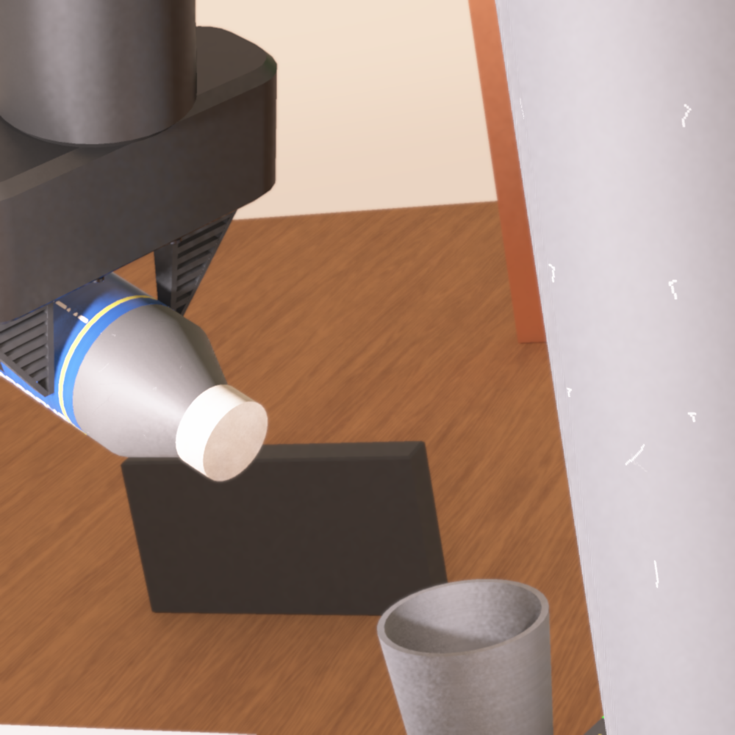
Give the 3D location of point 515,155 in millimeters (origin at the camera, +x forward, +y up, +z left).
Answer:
(4013, 428, -299)

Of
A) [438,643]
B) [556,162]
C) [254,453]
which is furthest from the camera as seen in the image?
[438,643]

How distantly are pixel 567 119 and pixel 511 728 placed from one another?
0.592m

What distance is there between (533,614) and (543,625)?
0.029 metres

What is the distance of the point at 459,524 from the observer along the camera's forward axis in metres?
3.280

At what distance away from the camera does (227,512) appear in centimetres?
302.0

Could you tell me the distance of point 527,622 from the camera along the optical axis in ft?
2.797

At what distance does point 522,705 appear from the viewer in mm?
815

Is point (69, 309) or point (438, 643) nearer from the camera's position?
point (69, 309)

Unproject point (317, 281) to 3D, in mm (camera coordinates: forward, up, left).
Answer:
(4901, 211, 122)

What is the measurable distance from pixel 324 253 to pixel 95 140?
454.9 cm

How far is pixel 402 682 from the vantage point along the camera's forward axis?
82.0 cm

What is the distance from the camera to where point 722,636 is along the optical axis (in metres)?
0.261

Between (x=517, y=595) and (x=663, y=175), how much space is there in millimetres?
623

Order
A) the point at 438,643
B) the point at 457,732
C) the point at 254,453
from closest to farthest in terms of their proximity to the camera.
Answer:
the point at 254,453, the point at 457,732, the point at 438,643

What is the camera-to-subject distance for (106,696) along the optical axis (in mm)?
2881

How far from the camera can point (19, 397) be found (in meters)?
4.379

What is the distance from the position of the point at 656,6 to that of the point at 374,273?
466.0cm

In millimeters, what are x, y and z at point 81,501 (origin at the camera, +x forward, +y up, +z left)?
(3679, -248, 530)

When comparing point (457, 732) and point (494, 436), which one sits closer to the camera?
point (457, 732)

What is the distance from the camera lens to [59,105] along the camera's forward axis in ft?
1.990

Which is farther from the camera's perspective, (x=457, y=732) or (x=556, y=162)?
(x=457, y=732)

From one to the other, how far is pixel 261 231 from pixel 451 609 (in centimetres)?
468.8
